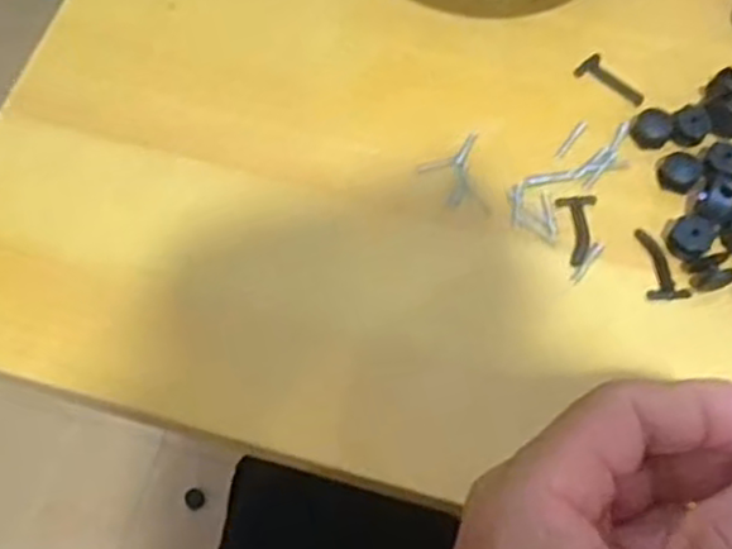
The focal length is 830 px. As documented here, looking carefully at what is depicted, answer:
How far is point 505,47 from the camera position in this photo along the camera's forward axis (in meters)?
0.33

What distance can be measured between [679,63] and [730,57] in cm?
2.0

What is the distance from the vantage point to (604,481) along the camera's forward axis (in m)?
0.20

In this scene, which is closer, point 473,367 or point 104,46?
point 473,367

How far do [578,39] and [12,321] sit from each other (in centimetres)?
23.8

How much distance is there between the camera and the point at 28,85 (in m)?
0.31

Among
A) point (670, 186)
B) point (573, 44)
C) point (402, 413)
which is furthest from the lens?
point (573, 44)

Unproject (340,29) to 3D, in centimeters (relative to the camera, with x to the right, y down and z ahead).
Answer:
(-1.0, -9.8, 33.4)

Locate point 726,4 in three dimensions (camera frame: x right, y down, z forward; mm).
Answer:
(146, -110, 348)

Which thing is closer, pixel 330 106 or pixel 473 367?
pixel 473 367

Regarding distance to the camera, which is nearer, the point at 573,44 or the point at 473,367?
the point at 473,367

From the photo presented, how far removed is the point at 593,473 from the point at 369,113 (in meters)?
0.17

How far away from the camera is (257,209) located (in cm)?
29.4

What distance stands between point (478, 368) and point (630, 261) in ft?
0.22

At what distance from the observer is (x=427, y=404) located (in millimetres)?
264

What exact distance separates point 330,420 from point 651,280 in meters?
0.12

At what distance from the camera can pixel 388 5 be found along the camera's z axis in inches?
13.40

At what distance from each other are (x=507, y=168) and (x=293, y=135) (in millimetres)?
79

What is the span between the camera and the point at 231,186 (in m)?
0.30

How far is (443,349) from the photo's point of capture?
10.68 inches

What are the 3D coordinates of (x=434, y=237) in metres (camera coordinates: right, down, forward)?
(0.024, -0.013, 0.291)

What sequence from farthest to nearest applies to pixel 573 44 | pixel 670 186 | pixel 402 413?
pixel 573 44
pixel 670 186
pixel 402 413

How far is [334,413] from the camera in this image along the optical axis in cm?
25.8
